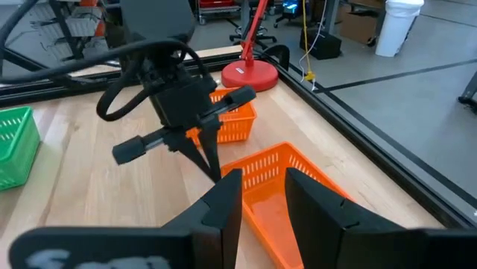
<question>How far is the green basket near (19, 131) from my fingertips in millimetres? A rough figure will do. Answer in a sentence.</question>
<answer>The distance separating the green basket near (19, 131) from the fingertips is 442 mm.</answer>
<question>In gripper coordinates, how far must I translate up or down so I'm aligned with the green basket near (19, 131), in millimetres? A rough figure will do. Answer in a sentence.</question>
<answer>For the arm to point straight at the green basket near (19, 131), its up/down shift in the tool frame is 68 mm down.</answer>
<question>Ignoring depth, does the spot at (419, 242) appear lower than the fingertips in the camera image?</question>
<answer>Yes.</answer>
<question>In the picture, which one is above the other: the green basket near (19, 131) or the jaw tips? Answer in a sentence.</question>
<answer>The green basket near (19, 131) appears above the jaw tips in the picture.</answer>
